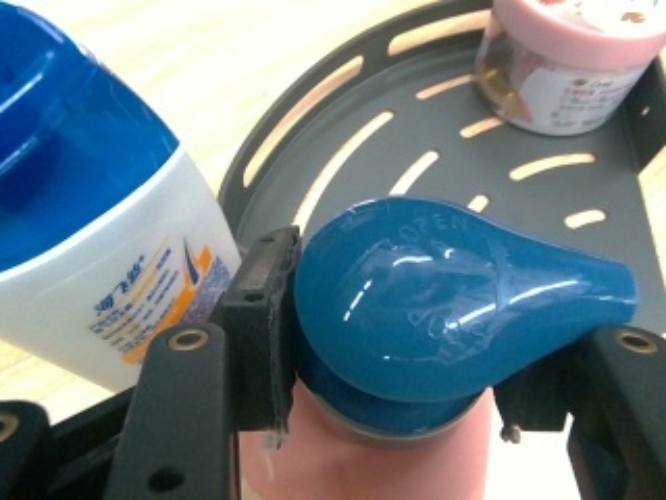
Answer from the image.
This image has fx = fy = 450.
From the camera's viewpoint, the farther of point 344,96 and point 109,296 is point 344,96.
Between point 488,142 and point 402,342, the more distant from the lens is point 488,142.
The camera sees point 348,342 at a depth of 73 mm.
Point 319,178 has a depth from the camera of 259 mm.
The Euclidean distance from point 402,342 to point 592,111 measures 246 mm.
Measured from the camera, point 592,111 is 253 mm away.
